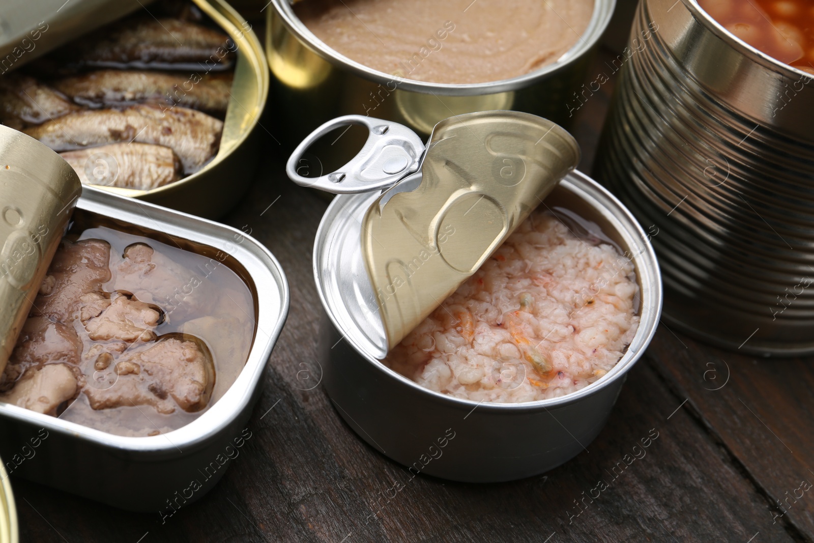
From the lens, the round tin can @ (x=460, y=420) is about 24.7 cm away.
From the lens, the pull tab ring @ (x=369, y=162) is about 25.6 cm away.
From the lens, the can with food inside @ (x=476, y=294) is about 27.5 cm away.
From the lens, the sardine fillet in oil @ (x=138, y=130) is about 30.6 cm away.
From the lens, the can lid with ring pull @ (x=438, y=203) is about 26.0 cm away.
